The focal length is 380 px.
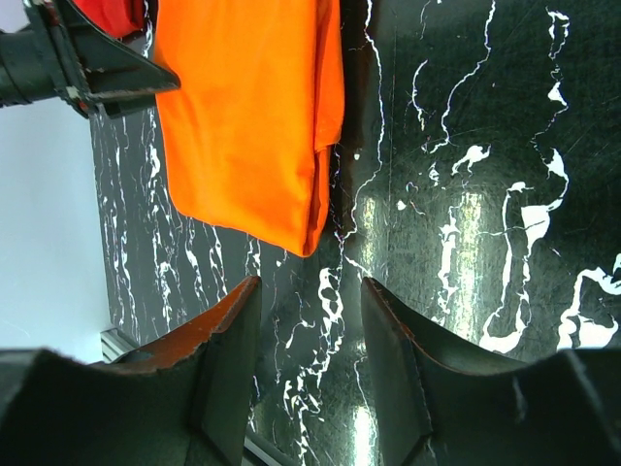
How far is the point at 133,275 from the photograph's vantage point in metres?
0.590

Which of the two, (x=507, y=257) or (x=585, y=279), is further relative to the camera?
(x=507, y=257)

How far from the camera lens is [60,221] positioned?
0.667 metres

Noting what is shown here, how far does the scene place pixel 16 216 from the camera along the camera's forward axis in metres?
0.621

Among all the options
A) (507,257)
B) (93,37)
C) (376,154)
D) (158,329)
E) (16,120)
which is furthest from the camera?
(16,120)

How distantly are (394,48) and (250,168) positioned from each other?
0.138 meters

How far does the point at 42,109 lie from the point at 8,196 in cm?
15.4

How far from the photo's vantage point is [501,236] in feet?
0.687

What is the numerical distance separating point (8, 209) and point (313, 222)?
602mm

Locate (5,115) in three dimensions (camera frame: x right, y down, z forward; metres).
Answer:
(-0.486, -0.192, 0.591)

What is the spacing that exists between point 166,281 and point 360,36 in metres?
0.395

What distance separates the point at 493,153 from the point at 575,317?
0.309 feet

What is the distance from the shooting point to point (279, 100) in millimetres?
269

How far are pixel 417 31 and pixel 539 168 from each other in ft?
0.357

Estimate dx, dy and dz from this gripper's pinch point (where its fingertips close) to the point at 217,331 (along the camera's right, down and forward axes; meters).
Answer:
(-0.022, 0.003, -0.057)

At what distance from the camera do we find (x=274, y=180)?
28.9 cm

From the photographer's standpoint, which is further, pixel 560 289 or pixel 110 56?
pixel 110 56

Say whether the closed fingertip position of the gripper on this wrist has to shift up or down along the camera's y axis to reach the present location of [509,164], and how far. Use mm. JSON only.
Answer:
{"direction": "up", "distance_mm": 58}

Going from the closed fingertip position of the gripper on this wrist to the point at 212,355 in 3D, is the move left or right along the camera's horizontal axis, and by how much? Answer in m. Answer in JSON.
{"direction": "left", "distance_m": 0.020}

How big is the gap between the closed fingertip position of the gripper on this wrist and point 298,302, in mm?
188

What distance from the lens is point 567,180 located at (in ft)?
0.605

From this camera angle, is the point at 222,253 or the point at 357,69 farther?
the point at 222,253

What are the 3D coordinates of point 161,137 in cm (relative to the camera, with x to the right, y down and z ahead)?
(-18.8, -12.3, 46.6)

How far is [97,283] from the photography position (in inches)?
28.62

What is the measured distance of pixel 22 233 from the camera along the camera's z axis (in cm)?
63.0

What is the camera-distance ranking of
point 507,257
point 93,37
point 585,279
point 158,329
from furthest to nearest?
point 158,329 → point 93,37 → point 507,257 → point 585,279

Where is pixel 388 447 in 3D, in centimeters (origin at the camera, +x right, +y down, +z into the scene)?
(2.0, 5.6, 10.1)
